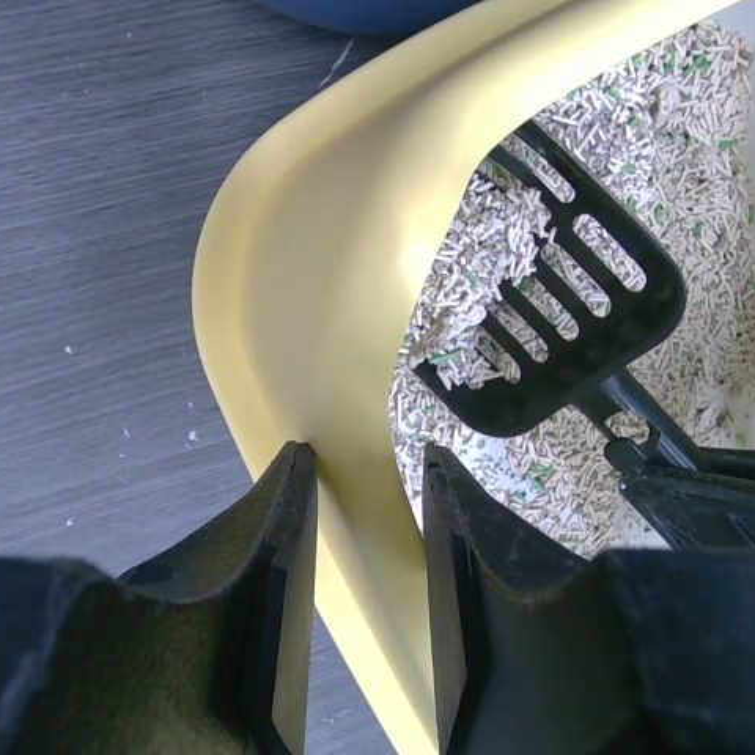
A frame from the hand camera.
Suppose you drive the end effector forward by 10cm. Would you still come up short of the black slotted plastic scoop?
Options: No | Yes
No
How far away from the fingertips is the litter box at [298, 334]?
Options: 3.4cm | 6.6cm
3.4cm
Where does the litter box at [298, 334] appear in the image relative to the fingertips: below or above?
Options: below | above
above
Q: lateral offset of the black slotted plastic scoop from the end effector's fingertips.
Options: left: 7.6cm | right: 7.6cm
right: 7.6cm
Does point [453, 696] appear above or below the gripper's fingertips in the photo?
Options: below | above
below
